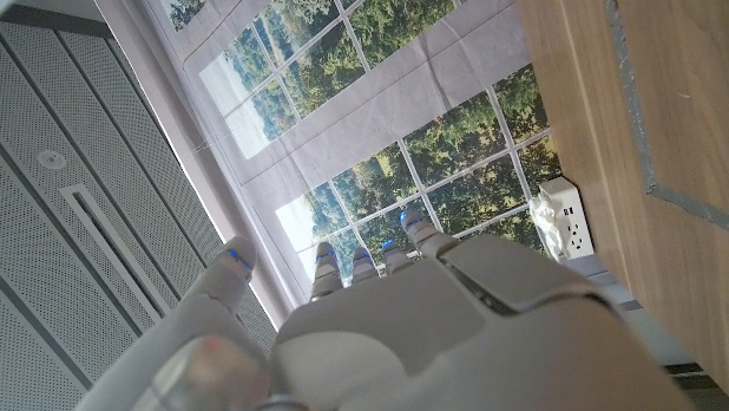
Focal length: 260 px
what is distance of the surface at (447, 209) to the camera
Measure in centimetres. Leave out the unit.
62.2

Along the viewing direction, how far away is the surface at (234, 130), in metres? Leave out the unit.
0.695

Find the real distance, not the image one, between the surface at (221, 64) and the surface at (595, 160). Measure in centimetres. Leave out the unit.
78.7

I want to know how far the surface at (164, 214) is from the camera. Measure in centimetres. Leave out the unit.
127.8

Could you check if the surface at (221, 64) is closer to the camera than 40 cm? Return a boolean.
false

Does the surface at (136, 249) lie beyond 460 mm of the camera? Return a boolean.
true

